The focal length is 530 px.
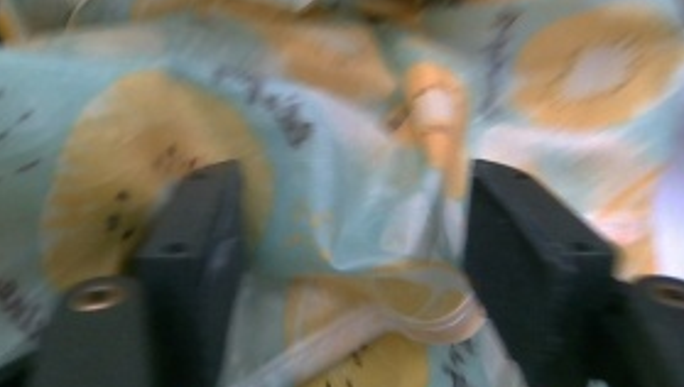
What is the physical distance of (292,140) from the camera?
105 mm

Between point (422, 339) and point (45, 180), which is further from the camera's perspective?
point (422, 339)

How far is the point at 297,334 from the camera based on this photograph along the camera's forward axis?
0.098m

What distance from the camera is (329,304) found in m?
0.102

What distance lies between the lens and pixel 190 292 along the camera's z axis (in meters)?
0.070

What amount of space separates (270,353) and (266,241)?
21mm

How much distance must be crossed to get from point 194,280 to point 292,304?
33mm

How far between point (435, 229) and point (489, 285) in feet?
0.074

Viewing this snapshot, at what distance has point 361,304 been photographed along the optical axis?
103mm

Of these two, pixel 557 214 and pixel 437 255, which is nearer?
pixel 557 214

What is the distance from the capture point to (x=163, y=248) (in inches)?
2.85

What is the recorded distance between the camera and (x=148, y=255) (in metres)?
0.071

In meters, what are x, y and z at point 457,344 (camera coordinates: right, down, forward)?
(0.022, 0.030, 0.108)

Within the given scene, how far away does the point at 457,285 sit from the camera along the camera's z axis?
108mm

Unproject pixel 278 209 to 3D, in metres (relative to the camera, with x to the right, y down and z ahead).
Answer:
(-0.012, 0.003, 0.103)

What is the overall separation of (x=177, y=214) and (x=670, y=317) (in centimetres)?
6.7

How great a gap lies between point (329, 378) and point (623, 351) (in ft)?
0.162

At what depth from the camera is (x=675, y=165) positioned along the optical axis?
0.242 meters

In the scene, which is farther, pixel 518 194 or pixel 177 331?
pixel 518 194

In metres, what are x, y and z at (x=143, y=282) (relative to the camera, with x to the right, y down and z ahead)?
(-0.027, 0.012, 0.070)

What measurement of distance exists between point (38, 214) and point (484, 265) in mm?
75
